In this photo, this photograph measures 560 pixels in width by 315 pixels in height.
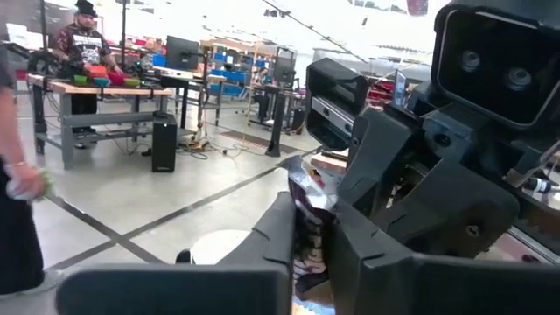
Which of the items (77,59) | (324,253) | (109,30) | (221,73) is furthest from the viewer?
(221,73)

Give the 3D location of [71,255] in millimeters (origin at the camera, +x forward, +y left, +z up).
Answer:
(1777, 1336, -604)

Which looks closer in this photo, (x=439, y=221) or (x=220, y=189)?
(x=439, y=221)

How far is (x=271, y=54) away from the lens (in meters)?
4.893

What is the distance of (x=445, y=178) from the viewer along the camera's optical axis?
0.375 feet

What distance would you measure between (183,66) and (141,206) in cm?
224.1

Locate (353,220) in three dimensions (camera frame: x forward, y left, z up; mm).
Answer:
(80, -20, -17)

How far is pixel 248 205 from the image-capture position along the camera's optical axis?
286.2 centimetres

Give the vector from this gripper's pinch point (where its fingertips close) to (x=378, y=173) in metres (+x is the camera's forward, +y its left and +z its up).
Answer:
(0.020, -0.034, 0.013)

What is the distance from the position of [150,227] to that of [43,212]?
0.808 meters

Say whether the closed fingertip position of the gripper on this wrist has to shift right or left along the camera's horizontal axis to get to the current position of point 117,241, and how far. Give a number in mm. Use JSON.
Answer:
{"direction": "left", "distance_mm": 1171}

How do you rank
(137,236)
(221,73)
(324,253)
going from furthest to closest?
(221,73) → (137,236) → (324,253)

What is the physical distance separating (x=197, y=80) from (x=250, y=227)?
8.411 ft

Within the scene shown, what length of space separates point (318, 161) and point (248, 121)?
383.1 cm

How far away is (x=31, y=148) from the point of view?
3.200 m

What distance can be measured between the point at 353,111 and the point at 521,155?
0.090 meters

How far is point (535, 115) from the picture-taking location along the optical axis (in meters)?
0.113

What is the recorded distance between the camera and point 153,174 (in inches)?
123.87

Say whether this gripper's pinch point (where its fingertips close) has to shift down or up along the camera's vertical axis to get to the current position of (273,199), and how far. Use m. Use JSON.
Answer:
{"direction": "down", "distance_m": 0.408}

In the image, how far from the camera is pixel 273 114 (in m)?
4.811

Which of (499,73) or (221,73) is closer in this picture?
(499,73)

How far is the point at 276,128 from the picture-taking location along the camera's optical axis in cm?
453.3

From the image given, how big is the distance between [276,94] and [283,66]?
519 millimetres

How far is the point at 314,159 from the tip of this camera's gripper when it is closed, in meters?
1.620

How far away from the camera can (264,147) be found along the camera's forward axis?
4.947 metres

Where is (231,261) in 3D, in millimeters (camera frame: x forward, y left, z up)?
(60, 11, -22)
